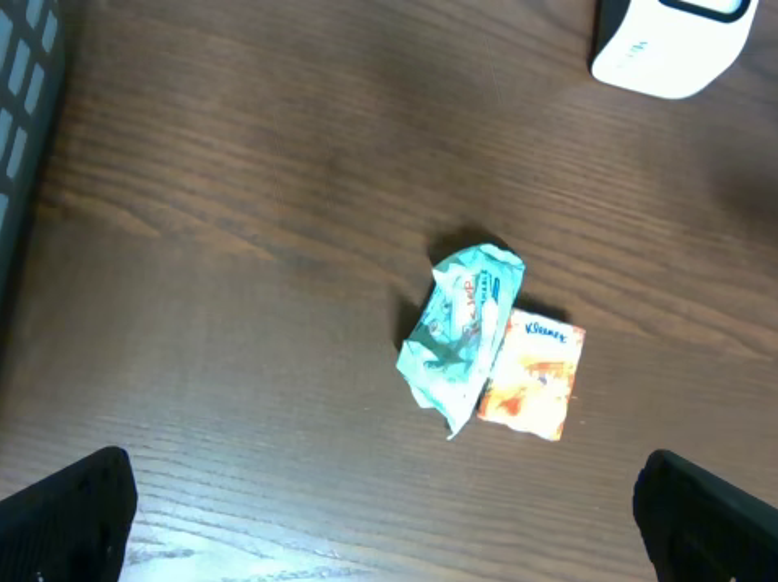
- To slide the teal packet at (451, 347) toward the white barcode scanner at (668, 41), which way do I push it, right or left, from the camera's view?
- Right
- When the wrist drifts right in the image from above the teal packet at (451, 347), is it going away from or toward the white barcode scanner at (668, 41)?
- Toward
